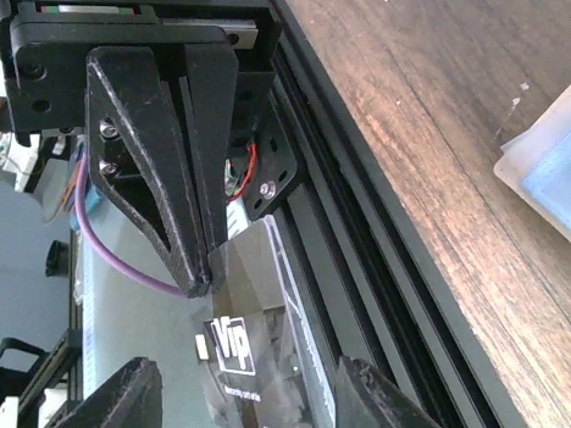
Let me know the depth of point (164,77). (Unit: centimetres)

Estimated at 15.9 cm.

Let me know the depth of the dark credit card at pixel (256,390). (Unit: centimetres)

Estimated at 11.9 cm.

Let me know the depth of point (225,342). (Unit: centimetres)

Estimated at 13.6 cm.

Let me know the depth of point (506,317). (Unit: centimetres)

Estimated at 23.8 cm.

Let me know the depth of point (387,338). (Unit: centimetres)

Estimated at 28.2 cm.

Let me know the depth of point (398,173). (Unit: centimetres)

Estimated at 30.8 cm.

